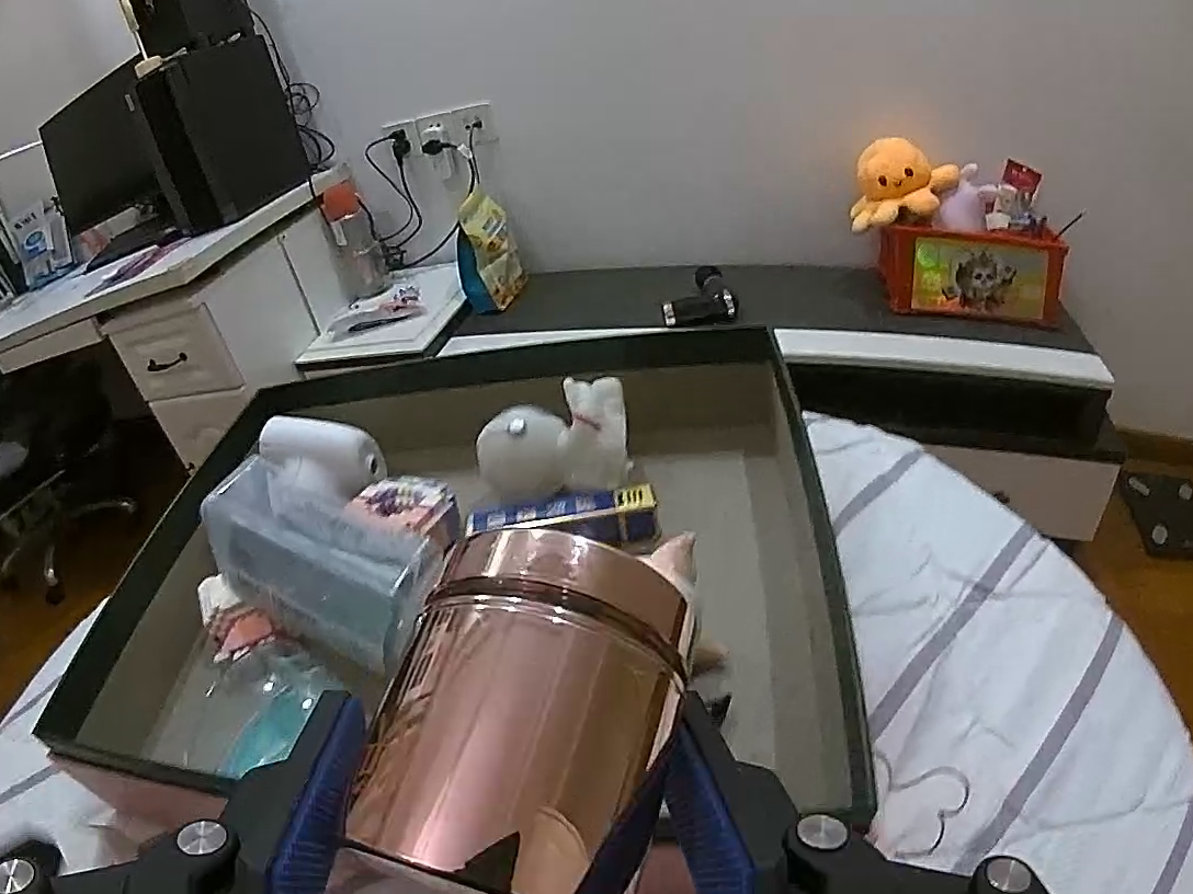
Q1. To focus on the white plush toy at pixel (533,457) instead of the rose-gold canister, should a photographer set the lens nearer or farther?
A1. Farther.

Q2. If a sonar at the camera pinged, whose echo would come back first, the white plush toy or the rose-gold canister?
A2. The rose-gold canister.

